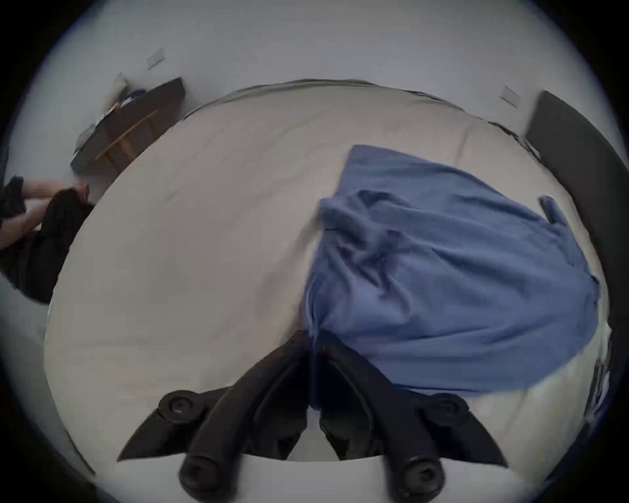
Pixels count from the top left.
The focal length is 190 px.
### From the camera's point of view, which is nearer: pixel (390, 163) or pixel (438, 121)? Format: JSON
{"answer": "pixel (390, 163)"}

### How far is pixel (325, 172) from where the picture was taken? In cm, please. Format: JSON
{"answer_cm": 20.8}

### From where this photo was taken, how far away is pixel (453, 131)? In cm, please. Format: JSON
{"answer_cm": 32.1}

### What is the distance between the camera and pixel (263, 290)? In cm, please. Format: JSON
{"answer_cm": 13.5}

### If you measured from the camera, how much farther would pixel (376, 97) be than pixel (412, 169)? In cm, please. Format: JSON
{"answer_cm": 26.5}

